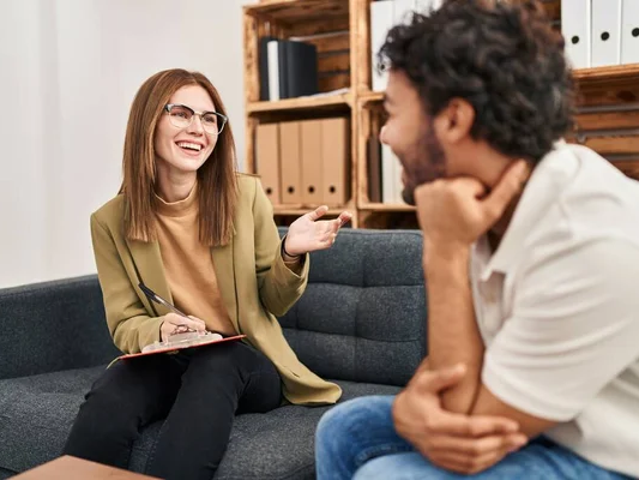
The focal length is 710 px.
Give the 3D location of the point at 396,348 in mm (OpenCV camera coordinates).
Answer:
(191, 269, 1754)

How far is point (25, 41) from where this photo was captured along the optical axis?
2.78m

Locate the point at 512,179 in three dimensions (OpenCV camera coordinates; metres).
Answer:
(0.23, -0.07, 0.85)

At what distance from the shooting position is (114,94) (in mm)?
3110

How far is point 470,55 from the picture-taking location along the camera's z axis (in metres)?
0.82

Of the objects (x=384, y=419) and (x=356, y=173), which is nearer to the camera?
(x=384, y=419)

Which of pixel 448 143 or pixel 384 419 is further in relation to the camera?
pixel 384 419

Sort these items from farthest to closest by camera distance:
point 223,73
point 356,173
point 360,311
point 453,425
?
point 223,73, point 356,173, point 360,311, point 453,425

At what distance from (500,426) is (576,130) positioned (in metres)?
0.42

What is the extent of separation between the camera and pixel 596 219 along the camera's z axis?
0.79m

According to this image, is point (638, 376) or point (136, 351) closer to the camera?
point (638, 376)

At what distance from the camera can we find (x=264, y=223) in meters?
1.73

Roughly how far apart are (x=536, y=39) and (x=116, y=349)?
172 centimetres

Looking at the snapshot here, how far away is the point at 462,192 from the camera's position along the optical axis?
0.83 m

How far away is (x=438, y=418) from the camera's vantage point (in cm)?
83

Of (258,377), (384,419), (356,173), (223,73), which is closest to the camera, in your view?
(384,419)

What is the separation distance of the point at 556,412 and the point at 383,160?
1.87 metres

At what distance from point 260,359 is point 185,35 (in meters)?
2.20

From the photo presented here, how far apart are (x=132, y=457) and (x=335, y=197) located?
1.45 m

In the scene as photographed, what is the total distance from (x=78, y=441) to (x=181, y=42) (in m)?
2.38

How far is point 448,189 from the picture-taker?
33.1 inches

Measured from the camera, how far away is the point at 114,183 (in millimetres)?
3134

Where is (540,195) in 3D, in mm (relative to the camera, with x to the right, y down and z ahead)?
(258, -53, 829)
